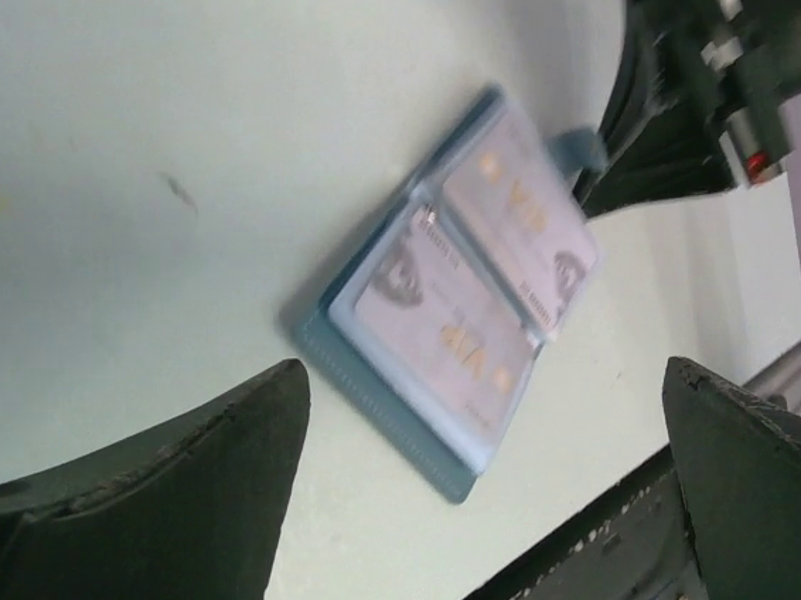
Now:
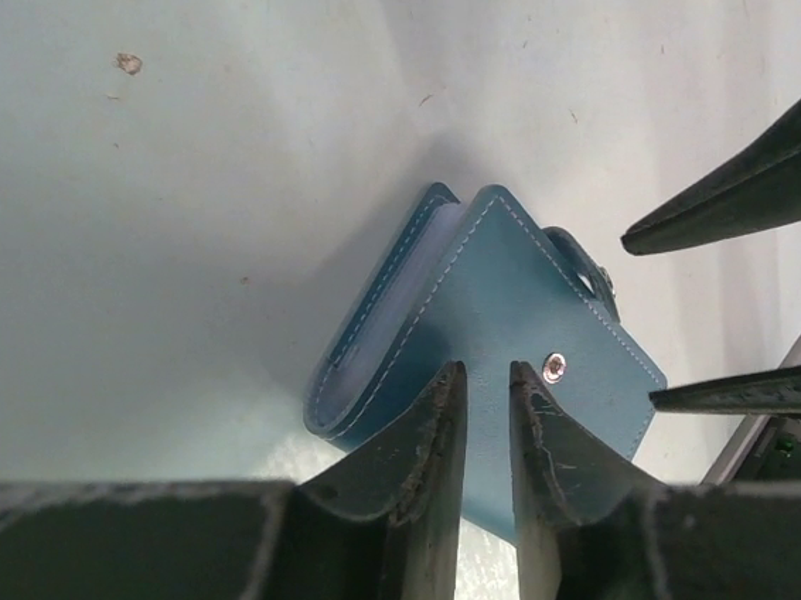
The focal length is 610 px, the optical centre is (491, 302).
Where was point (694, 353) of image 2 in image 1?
[670, 317]
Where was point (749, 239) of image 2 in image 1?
[713, 257]
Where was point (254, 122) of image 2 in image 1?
[409, 29]
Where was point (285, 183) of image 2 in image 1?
[419, 64]
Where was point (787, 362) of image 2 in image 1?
[757, 381]
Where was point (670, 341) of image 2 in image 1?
[649, 295]
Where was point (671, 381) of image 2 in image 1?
[652, 328]
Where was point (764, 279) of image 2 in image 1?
[729, 296]
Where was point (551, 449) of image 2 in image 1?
on the gripper
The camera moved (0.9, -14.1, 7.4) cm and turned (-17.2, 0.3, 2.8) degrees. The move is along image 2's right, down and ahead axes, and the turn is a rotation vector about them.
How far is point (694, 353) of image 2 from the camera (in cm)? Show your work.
Match in image 1: (670, 317)
Lens distortion: small
Corrected for the turn = (670, 317) rotated by (17.2, -0.3, -2.8) degrees = (670, 120)
Disparity in y = 120 - 353 = -233 px
Pixels from centre = 120 - 302 = -182 px
Depth = (focal length * move down - pixels from centre * move ahead) / disparity = (610 * (-14.1) - (-182) * 7.4) / (-233) = (-8601 - (-1346.8)) / (-233) = -7254.2 / (-233) = 31.1 cm
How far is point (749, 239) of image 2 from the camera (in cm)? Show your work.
Match in image 1: (713, 257)
Lens distortion: small
Corrected for the turn = (713, 257) rotated by (17.2, -0.3, -2.8) degrees = (718, 51)
Disparity in y = 51 - 239 = -188 px
Pixels from centre = 51 - 302 = -251 px
Depth = (focal length * move down - pixels from centre * move ahead) / disparity = (610 * (-14.1) - (-251) * 7.4) / (-188) = (-8601 - (-1857.4)) / (-188) = -6743.6 / (-188) = 35.9 cm
